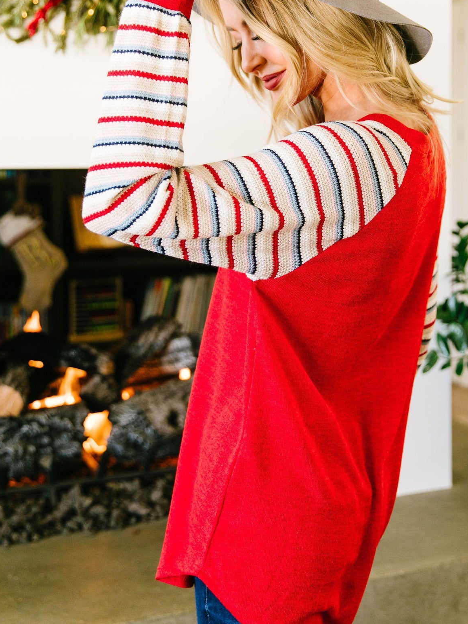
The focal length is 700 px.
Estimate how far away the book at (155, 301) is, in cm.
188.3
